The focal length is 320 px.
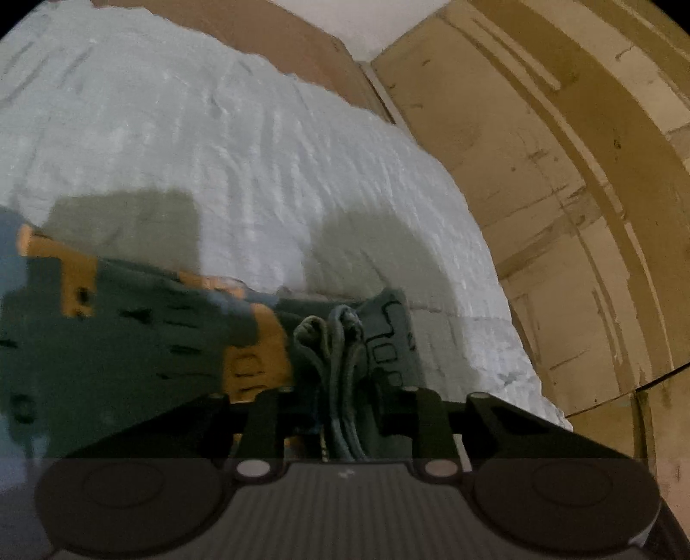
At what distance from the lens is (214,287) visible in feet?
0.511

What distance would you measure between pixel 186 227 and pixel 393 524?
0.166 meters

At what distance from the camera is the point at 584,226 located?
55.8cm

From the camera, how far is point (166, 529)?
3.8 centimetres

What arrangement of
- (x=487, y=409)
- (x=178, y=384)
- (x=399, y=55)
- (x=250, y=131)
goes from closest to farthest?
(x=487, y=409), (x=178, y=384), (x=250, y=131), (x=399, y=55)

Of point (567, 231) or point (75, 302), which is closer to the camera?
point (75, 302)

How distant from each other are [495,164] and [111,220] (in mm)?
814

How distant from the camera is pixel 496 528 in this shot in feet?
0.133

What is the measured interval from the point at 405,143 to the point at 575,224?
16.98 inches

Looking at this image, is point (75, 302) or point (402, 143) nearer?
point (75, 302)

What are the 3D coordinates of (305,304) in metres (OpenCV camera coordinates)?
(-0.027, 0.003, 0.198)

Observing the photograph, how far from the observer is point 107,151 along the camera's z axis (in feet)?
0.420

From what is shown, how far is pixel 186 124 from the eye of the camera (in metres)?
0.172

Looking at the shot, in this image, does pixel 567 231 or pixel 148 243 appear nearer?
pixel 148 243

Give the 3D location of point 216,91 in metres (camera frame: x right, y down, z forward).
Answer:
(-0.106, -0.166, 0.201)

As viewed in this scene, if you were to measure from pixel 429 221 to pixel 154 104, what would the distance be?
34.0 cm

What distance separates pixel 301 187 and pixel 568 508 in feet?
0.817

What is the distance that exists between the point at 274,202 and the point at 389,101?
0.895 meters

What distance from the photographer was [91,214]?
0.116 m

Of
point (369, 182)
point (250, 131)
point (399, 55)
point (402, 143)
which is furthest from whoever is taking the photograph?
point (399, 55)

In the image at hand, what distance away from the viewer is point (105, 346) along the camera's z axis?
0.103 meters

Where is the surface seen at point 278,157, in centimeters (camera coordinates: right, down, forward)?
(-5.5, -11.2, 23.1)

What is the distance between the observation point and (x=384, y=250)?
0.298 metres
